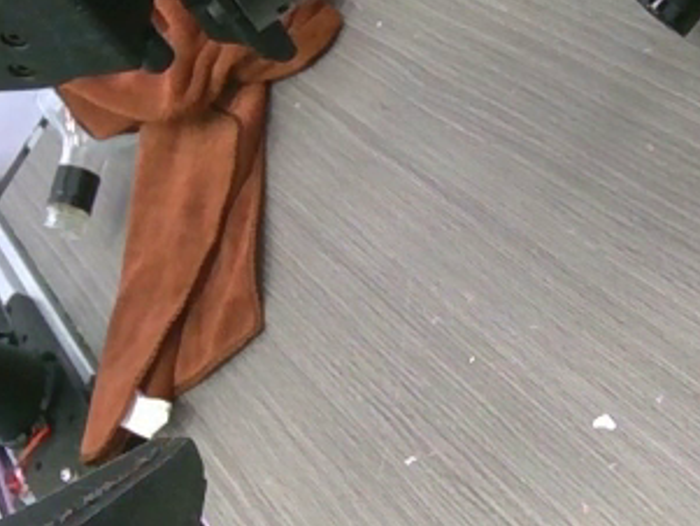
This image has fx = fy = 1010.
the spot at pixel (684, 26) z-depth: 440 mm.
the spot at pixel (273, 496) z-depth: 547 mm.
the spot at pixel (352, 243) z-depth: 576 mm.
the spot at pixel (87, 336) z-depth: 727 mm.
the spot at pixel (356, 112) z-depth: 613 mm.
